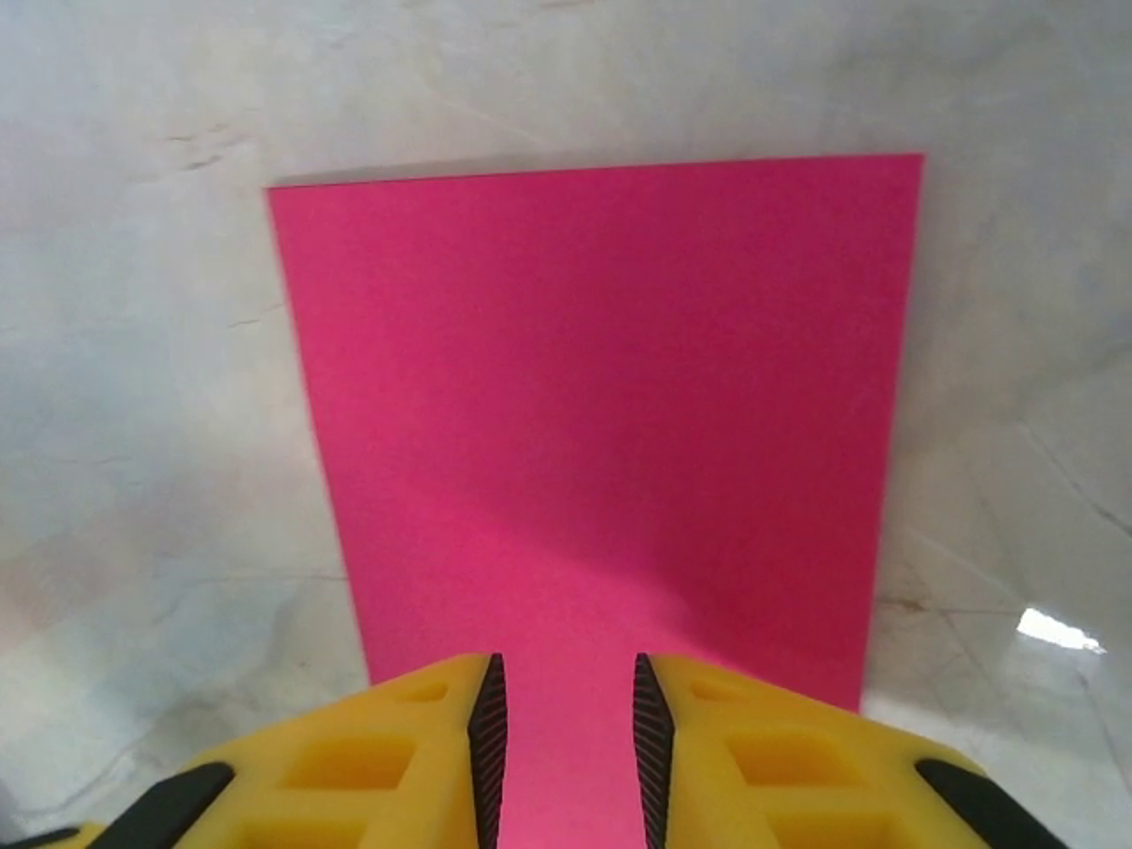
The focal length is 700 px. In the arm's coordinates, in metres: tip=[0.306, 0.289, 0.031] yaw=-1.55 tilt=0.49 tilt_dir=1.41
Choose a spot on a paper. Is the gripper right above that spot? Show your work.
Paper: at (604, 388)
Where the gripper would land: (623, 613)
Error right in the image ≈ -0.002 m
Error up in the image ≈ 0.037 m
Image right, in the arm's axes = (cos(yaw), sin(yaw)) = (cos(-1.55), sin(-1.55)) = (0.021, -1.000)
Image up, in the arm's axes = (-sin(yaw), cos(yaw)) = (1.000, 0.021)
Move = error right × image right + error up × image up = -0.002 × (0.021, -1.000) + 0.037 × (1.000, 0.021) = (0.037, 0.003) m
Goal = tip + move = (0.306, 0.289) + (0.037, 0.003) = (0.343, 0.292) m
Length of the move = √(0.037² + 0.003²) = 0.037 m
Lined up (within 0.02 m)? 0.037 ≥ 0.02, so no
